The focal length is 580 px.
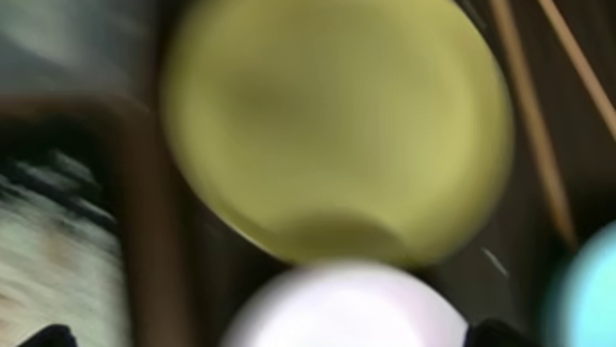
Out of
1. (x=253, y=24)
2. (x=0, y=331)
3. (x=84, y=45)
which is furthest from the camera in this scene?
(x=253, y=24)

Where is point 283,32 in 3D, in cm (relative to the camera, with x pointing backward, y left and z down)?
(-34.5, 1.5, -8.5)

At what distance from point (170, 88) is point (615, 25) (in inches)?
11.08

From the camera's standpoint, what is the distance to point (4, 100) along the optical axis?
0.318 meters

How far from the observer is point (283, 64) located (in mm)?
341

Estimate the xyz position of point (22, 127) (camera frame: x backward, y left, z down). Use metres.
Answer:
(-0.316, 0.162, -0.026)

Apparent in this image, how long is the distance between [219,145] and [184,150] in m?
0.022

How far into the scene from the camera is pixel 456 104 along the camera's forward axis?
0.347m

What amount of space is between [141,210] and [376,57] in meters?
0.164

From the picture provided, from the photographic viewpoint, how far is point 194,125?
32.0cm

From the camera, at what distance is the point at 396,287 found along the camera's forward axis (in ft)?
0.952

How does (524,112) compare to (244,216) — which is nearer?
(244,216)

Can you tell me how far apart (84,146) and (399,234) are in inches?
7.18

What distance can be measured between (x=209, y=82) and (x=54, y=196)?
0.107 m

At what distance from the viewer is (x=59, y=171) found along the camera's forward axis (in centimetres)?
31.3

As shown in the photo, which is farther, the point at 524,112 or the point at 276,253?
the point at 524,112

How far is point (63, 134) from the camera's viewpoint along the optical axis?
317 millimetres

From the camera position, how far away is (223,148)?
32.5 cm

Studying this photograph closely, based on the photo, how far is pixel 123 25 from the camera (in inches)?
13.03

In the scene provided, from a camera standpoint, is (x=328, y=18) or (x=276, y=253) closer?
(x=276, y=253)

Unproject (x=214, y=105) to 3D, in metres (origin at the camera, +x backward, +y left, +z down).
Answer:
(-0.329, 0.054, -0.039)

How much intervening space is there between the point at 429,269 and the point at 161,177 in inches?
6.21

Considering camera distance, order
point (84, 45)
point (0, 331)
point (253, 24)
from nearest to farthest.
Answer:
point (0, 331), point (84, 45), point (253, 24)
